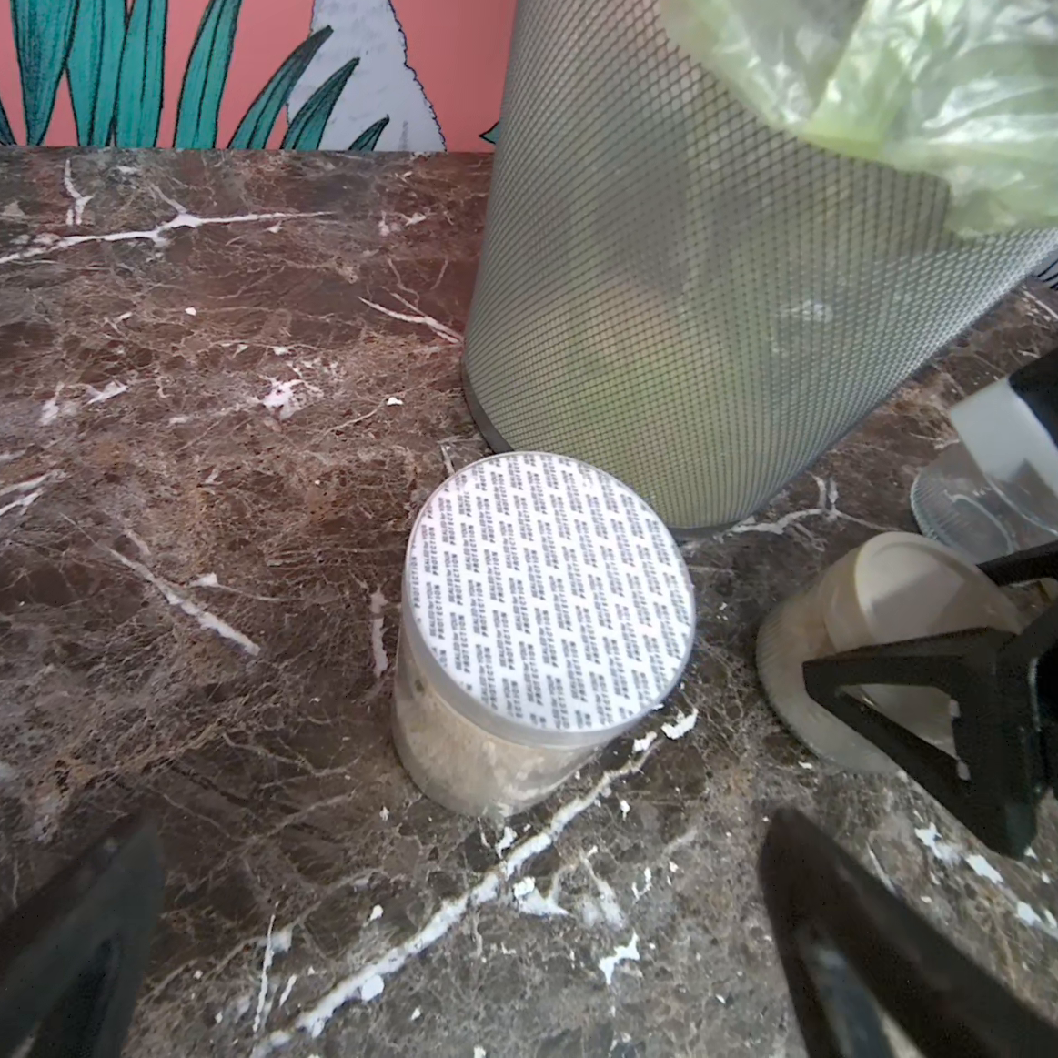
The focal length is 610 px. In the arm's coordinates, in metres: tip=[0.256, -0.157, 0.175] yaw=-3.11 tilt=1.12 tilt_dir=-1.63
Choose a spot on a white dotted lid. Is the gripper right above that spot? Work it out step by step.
White dotted lid: pixel (547, 589)
Going straight down, the gripper lands at: (373, 923)
Offset right in the image ≈ 0.032 m
Offset up in the image ≈ 0.065 m
Image right, in the arm's axes = (cos(yaw), sin(yaw)) = (cos(-3.11), sin(-3.11)) = (-1.000, -0.032)
Image up, in the arm's axes = (-sin(yaw), cos(yaw)) = (0.032, -1.000)
Move = offset right × image right + offset up × image up = 0.032 × (-1.000, -0.032) + 0.065 × (0.032, -1.000) = (-0.030, -0.066) m
Target = tip + move = (0.256, -0.157) + (-0.030, -0.066) = (0.226, -0.223) m
Distance to move = √((-0.030)² + (-0.066)²) = 0.072 m
Lined up (within 0.02 m)? 0.072 ≥ 0.02, so no
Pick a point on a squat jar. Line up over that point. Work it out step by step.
Squat jar: pixel (893, 619)
Going straight down, the gripper lands at: (373, 923)
Offset right in the image ≈ 0.188 m
Offset up in the image ≈ 0.090 m
Image right, in the arm's axes = (cos(yaw), sin(yaw)) = (cos(-3.11), sin(-3.11)) = (-1.000, -0.032)
Image up, in the arm's axes = (-sin(yaw), cos(yaw)) = (0.032, -1.000)
Move = offset right × image right + offset up × image up = 0.188 × (-1.000, -0.032) + 0.090 × (0.032, -1.000) = (-0.185, -0.096) m
Target = tip + move = (0.256, -0.157) + (-0.185, -0.096) = (0.071, -0.253) m
Distance to move = √((-0.185)² + (-0.096)²) = 0.208 m
Lined up before moving (within 0.02 m)? 0.208 ≥ 0.02, so no
